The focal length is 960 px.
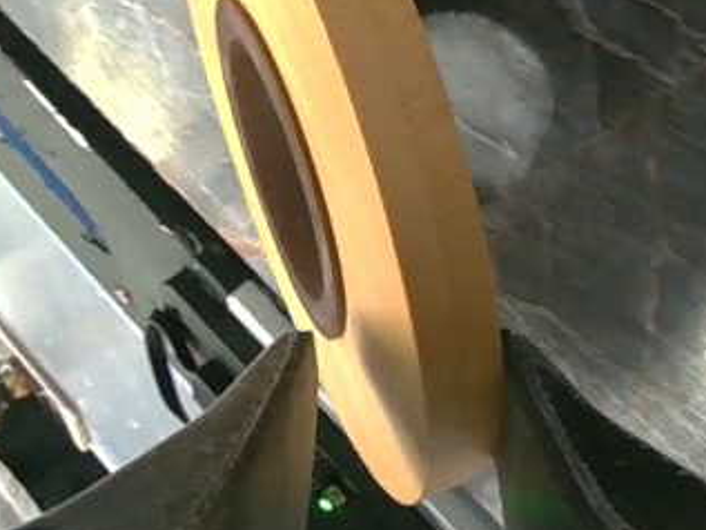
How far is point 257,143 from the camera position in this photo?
18.0 cm

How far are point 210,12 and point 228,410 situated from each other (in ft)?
0.29

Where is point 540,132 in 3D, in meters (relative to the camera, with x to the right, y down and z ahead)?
(0.032, -0.022, 0.159)

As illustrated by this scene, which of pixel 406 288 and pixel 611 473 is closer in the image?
pixel 611 473

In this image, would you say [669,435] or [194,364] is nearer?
[669,435]

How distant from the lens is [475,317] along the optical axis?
0.12 metres

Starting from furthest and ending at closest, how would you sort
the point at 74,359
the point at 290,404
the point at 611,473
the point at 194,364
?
1. the point at 74,359
2. the point at 194,364
3. the point at 290,404
4. the point at 611,473

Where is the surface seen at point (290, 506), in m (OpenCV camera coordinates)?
(-0.006, 0.024, 0.097)

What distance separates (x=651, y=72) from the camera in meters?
0.13

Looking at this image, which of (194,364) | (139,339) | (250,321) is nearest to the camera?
(250,321)

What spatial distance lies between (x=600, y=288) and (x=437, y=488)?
51 millimetres

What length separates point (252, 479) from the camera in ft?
0.30

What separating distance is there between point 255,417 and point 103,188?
0.934 feet

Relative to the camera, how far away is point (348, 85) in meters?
0.11

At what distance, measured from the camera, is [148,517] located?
8.2 centimetres

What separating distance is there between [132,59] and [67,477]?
2.970 ft

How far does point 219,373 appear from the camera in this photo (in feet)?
1.20

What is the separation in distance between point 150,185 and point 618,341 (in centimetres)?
21.6

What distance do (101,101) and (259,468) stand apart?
0.824 ft

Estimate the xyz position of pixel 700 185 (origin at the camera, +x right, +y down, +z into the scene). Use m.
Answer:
(0.051, -0.012, 0.139)

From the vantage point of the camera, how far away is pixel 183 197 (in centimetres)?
31.2

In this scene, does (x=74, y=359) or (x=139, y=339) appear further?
(x=74, y=359)

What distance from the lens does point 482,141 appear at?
17.3 cm
